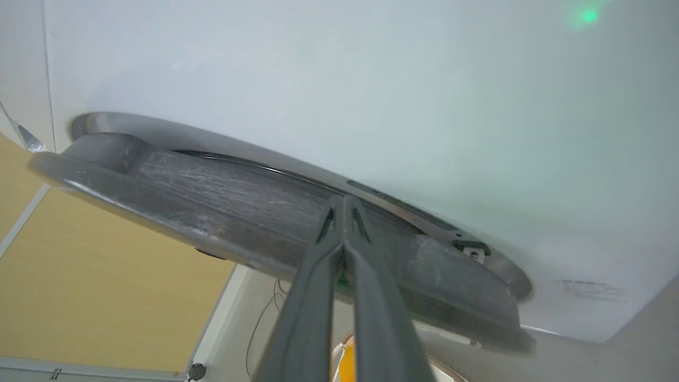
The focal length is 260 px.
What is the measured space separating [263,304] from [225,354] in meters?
0.260

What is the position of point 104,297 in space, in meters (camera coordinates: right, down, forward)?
(-0.736, 0.350, 0.799)

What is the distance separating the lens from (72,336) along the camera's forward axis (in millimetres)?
742

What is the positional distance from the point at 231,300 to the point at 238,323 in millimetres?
111

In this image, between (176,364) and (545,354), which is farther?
(176,364)

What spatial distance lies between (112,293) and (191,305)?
27.2 cm

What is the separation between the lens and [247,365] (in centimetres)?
93.1

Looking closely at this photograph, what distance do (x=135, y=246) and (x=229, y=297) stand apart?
0.444 metres

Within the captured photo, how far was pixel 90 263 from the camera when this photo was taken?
783 mm

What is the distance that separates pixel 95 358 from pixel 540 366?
1.192 metres

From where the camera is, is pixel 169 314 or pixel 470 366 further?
pixel 169 314

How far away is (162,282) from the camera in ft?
3.039

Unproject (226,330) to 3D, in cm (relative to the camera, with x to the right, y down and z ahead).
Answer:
(-47.3, 61.3, 110.3)

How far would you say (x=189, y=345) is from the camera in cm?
98.5

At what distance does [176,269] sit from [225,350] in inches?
15.61

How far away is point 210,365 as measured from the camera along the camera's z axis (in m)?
1.061

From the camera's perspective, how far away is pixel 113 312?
814 millimetres

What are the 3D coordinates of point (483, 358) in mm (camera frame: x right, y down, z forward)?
(296, 346, 515)

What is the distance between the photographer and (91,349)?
767mm

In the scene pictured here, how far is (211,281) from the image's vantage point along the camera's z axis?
1.062 metres

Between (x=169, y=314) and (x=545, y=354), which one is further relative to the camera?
(x=169, y=314)
